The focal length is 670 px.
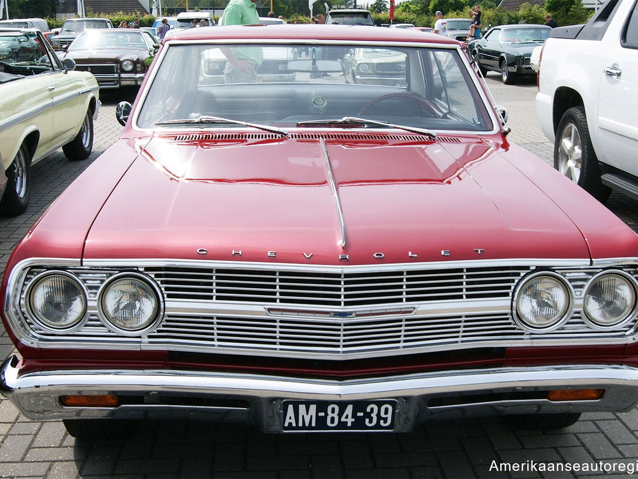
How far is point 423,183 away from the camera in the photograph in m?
2.78

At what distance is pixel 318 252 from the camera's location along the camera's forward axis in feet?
7.17

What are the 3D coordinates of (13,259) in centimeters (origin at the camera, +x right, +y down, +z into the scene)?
(-104, 7, 229)

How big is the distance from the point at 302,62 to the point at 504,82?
15829mm

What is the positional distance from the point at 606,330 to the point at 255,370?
1.25 metres

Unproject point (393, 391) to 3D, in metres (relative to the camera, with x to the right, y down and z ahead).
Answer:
(0.25, 0.51, 2.23)

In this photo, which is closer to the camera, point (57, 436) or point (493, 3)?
point (57, 436)

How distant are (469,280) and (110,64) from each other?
1277cm

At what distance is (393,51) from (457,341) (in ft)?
6.86

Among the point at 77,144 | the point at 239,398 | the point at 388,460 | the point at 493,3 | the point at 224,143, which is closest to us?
the point at 239,398

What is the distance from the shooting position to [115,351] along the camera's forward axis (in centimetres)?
230

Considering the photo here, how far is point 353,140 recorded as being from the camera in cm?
331

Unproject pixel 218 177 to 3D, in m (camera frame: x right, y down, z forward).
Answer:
(-0.42, -0.26, 2.81)

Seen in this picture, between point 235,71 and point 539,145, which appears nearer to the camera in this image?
point 235,71

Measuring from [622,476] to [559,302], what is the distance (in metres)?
0.92

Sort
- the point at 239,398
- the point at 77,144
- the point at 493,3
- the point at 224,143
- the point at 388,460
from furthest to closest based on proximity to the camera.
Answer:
the point at 493,3
the point at 77,144
the point at 224,143
the point at 388,460
the point at 239,398

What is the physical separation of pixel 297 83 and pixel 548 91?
400 cm

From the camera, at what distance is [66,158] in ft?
28.7

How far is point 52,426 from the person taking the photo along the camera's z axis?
302 centimetres

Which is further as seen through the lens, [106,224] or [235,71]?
[235,71]

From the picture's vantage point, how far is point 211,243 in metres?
2.23

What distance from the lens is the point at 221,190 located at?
8.75 ft

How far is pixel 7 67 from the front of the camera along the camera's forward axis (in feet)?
23.1
